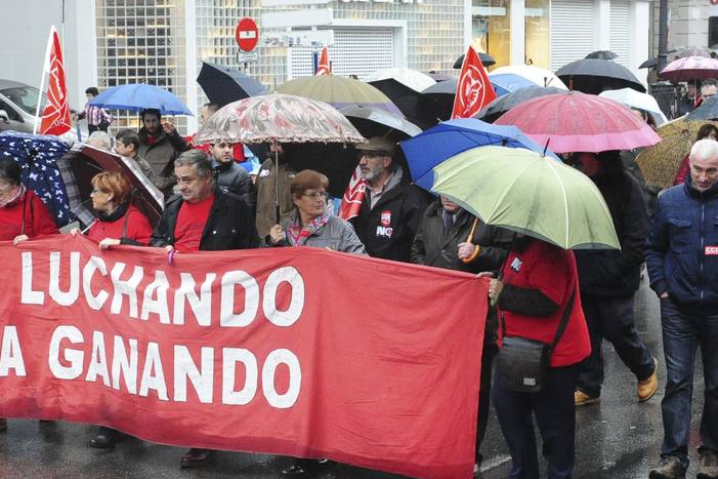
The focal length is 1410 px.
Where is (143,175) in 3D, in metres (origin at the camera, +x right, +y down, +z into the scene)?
(-1.35, -0.40, 8.80)

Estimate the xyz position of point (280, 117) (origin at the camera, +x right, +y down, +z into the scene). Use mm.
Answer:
(-491, -758, 8735)

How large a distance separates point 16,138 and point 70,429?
190 cm

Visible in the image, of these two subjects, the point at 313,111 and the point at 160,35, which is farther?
the point at 160,35

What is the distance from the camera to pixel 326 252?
752 centimetres

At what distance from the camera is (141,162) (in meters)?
11.1

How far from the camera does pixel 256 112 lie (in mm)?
8779

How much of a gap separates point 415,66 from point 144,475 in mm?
25216

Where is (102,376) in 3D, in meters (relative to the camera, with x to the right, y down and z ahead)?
(-1.50, 0.80, 8.18)

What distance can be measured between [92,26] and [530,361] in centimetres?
2014

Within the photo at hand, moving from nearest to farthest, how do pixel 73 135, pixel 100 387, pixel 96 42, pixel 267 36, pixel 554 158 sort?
pixel 554 158 → pixel 100 387 → pixel 73 135 → pixel 267 36 → pixel 96 42

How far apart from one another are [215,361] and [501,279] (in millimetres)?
1714

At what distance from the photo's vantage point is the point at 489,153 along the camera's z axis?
22.6ft

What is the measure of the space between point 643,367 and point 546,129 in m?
1.98

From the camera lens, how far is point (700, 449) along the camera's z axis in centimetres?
777

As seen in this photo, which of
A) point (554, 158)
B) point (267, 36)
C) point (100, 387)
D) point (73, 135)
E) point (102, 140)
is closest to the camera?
point (554, 158)

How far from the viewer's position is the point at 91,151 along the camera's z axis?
28.3 ft

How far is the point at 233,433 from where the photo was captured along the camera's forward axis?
7.73 meters

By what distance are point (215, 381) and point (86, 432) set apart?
1.25 meters

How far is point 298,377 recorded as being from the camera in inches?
298

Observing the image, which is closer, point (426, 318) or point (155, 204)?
point (426, 318)

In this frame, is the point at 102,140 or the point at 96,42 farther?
the point at 96,42

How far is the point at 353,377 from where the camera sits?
24.5 ft
